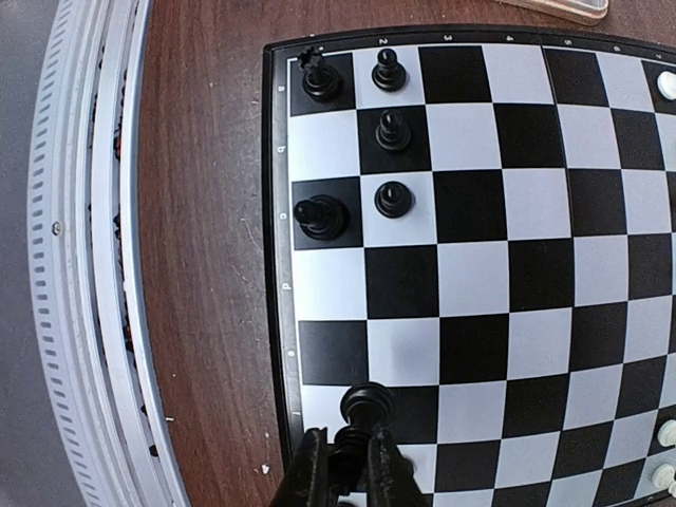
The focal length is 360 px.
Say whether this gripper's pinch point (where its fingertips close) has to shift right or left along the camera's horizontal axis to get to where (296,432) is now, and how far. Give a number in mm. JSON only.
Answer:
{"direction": "left", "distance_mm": 25}

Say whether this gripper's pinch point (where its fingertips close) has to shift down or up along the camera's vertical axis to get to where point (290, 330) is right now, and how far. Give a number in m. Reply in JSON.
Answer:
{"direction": "up", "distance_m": 0.018}

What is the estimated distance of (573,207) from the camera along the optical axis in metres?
0.138

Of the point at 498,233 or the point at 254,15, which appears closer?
the point at 498,233

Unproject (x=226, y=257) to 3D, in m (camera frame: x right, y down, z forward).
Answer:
(-0.062, 0.003, 0.184)

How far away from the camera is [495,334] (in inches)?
5.70

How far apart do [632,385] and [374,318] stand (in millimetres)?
140

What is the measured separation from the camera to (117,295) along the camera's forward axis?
19.8 centimetres

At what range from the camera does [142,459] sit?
19.9 centimetres

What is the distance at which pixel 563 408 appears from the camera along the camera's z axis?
0.139 metres

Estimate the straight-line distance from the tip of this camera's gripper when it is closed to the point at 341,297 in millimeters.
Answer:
73

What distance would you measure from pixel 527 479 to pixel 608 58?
222 millimetres

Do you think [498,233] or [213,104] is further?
[213,104]

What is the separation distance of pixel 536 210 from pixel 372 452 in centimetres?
12.0

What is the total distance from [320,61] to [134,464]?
0.283 metres

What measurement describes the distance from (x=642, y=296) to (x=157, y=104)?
0.293 meters

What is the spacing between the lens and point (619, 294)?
5.28 inches

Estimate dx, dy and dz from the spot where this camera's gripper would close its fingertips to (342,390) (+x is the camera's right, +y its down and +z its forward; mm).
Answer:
(-2, 9, 64)

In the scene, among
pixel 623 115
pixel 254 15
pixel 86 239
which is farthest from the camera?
pixel 86 239

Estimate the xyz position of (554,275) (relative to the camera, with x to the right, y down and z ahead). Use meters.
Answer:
(0.093, 0.011, 0.140)

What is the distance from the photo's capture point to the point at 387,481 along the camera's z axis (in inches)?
2.53

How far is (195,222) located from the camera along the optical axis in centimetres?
18.7

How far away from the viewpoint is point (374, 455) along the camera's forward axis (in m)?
0.077

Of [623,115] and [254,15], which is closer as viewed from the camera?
[623,115]

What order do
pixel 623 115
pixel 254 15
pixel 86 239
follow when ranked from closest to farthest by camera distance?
pixel 623 115 → pixel 254 15 → pixel 86 239

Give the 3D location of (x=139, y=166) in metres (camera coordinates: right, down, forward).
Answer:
(-0.127, -0.053, 0.195)

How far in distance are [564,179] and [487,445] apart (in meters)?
0.129
